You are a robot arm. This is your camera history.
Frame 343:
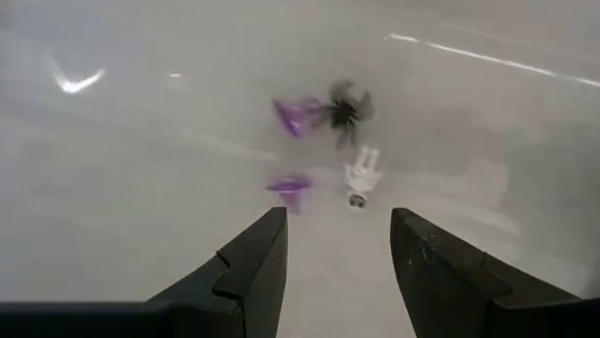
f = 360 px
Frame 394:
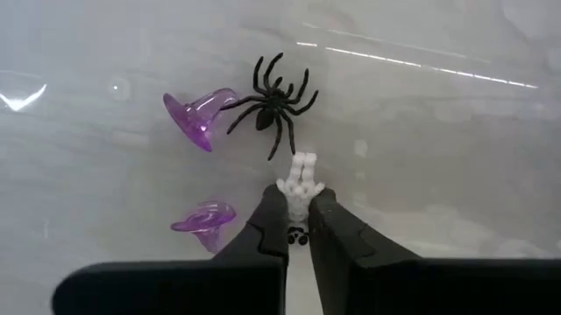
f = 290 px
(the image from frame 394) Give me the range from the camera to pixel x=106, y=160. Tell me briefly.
Roughly 10.9 centimetres from the viewpoint.
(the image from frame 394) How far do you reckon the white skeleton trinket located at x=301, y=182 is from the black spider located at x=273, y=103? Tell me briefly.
It's about 3.0 centimetres.
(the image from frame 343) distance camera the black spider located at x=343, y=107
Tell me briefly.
Approximately 19.2 centimetres.
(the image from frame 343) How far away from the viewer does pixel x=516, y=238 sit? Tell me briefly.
Pixel x=516, y=238 sits about 19.1 centimetres away.
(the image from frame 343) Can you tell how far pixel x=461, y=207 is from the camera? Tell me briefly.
Pixel x=461, y=207 sits about 19.3 centimetres away.
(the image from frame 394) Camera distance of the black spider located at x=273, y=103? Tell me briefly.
Roughly 10.4 centimetres from the viewpoint.
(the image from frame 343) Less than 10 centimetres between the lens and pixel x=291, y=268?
No
